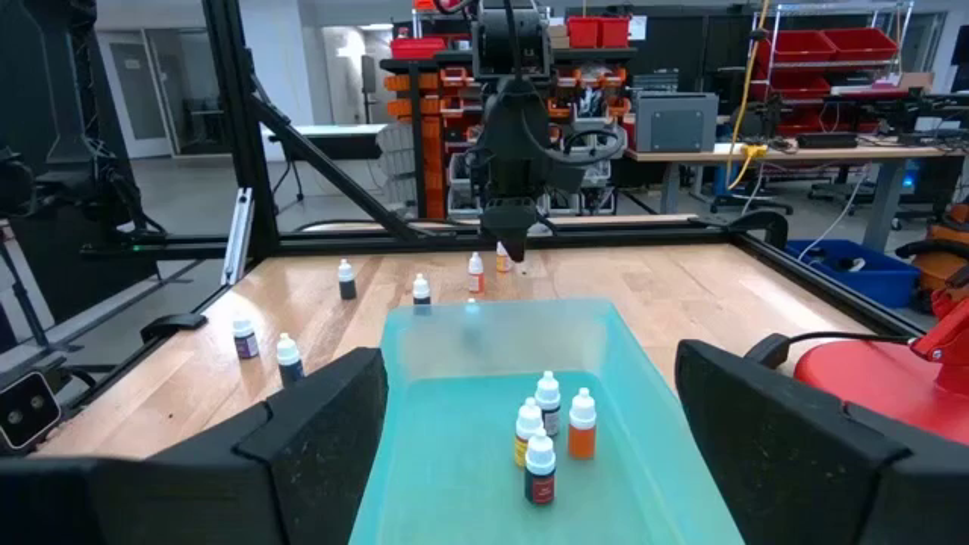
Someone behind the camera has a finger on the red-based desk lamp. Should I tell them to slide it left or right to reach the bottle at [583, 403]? left
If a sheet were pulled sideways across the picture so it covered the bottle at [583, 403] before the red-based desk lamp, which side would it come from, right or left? left
